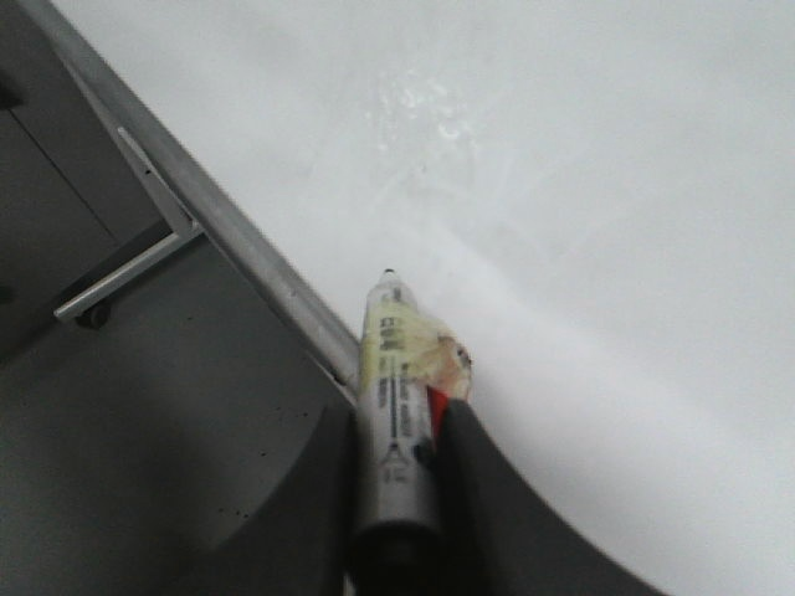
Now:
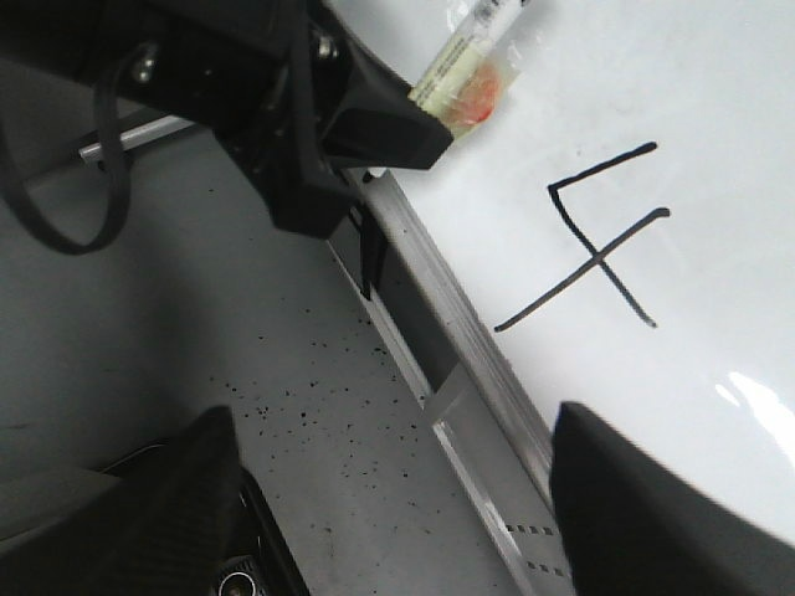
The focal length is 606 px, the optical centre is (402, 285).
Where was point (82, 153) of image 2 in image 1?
[57, 313]
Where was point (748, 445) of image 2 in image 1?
[660, 419]
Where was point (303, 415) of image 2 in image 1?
hidden
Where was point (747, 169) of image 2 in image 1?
[572, 140]
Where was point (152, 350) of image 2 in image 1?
[155, 494]
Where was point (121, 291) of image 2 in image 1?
[115, 440]
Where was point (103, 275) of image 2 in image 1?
[96, 428]
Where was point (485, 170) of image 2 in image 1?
[348, 212]
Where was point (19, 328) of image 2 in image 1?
[20, 503]
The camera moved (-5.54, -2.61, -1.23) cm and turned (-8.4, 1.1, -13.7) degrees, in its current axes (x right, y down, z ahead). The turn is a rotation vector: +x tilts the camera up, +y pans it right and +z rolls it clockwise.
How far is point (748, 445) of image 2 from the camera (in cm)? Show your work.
Match in image 1: (660, 419)
Lens distortion: small
With the camera's turn undone = (660, 419) rotated by (8.4, -1.1, 13.7) degrees = (612, 382)
Disparity in x = 612 − 748 = -136 px
Pixels from centre = 612 − 402 = 210 px
Depth = (focal length × move right − pixels from centre × move ahead) / disparity = (606 × (-5.54) − 210 × (-1.23)) / (-136) = (-3357.24 − (-258.3)) / (-136) = -3098.94 / (-136) = 22.8 cm
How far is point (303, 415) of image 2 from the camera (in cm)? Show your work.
Match in image 1: hidden, so can't triangulate
Estimated depth ≈ 111.8 cm
